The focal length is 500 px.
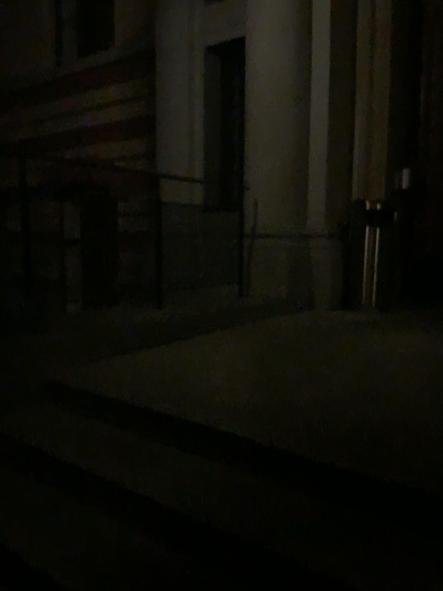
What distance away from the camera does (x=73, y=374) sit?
8.35 feet

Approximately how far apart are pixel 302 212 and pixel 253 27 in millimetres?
1736

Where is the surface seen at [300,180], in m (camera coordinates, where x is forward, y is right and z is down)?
(4.86, 0.77, -1.06)

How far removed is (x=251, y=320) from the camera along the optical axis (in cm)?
389

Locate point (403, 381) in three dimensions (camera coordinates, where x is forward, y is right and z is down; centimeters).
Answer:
(243, 90, 45)

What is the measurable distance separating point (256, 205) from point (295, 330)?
155cm

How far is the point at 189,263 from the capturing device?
4105mm

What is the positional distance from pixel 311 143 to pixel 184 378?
313cm

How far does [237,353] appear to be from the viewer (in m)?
2.98

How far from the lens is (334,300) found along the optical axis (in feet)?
15.3

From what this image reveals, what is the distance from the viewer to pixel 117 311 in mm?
3242

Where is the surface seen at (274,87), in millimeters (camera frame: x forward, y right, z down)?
(4617, 501, -1866)

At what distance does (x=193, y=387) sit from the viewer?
7.50 feet

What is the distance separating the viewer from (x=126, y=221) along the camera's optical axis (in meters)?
3.51

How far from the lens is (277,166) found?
4.72m
